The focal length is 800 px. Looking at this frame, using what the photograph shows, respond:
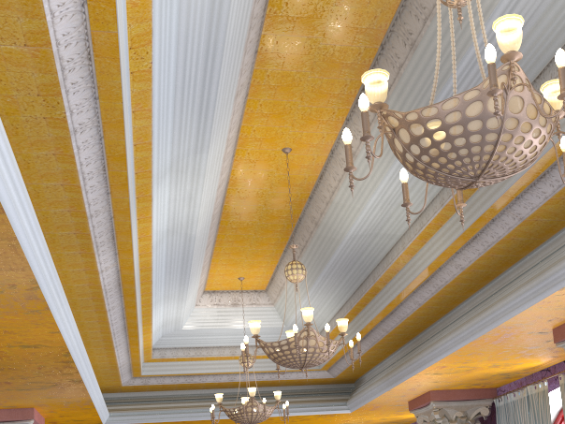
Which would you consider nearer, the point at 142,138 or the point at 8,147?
the point at 8,147

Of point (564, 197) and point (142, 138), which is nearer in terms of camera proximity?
point (142, 138)

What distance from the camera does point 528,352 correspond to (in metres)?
9.00

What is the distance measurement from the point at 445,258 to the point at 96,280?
324 cm

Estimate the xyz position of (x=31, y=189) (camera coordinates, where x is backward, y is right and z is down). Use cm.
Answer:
(-552, -162, -12)

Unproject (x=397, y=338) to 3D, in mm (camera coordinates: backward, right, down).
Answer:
(-10416, 1500, 1626)

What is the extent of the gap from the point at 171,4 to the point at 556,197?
3131 mm

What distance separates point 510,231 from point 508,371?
396cm

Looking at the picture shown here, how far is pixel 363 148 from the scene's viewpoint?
7.32 metres

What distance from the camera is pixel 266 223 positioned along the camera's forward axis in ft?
31.2

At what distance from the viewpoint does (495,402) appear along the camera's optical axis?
11206mm

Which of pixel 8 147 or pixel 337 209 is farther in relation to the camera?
pixel 337 209

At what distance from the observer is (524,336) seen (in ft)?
26.8

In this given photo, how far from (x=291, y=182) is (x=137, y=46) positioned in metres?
3.98

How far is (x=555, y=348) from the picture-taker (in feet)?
29.2

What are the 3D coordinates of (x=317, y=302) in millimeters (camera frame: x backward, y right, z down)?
(-10945, 471, 1217)

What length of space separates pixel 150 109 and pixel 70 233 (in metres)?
1.46

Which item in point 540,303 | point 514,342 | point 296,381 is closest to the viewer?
point 540,303

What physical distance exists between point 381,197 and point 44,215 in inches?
123

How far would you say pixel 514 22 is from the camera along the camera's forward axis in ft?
10.3

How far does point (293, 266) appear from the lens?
7307mm

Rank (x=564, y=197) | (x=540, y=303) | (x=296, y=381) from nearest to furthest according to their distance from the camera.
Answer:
(x=564, y=197)
(x=540, y=303)
(x=296, y=381)

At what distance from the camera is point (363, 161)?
7440 mm
